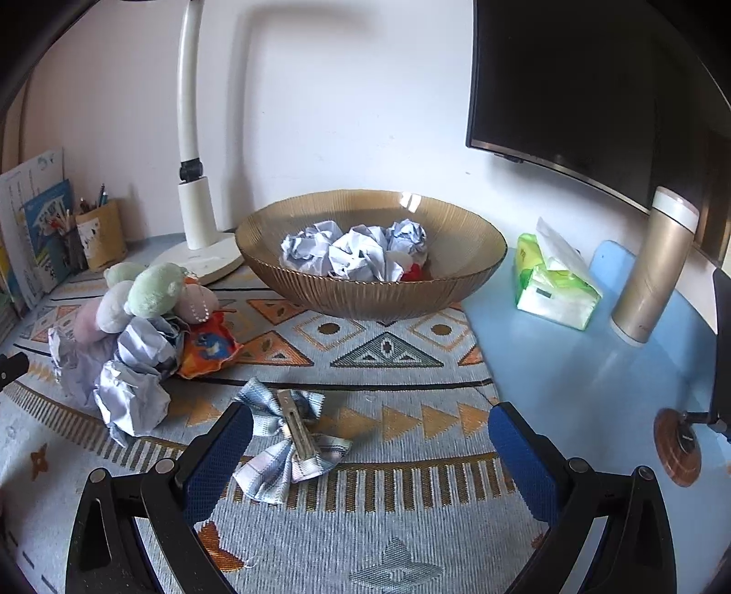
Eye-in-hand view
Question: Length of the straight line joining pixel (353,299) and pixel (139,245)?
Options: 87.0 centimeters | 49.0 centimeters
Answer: 49.0 centimeters

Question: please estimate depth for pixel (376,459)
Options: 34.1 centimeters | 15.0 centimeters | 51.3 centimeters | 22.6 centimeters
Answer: 15.0 centimeters

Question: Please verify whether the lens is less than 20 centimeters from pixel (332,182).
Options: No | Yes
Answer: No

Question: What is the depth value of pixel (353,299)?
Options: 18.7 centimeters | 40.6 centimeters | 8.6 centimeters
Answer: 18.7 centimeters

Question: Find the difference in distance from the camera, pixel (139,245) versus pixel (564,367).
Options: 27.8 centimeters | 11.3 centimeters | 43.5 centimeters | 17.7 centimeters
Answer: 17.7 centimeters

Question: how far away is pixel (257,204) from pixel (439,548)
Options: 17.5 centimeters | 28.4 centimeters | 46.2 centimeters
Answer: 46.2 centimeters

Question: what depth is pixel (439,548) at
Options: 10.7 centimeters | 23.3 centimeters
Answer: 10.7 centimeters

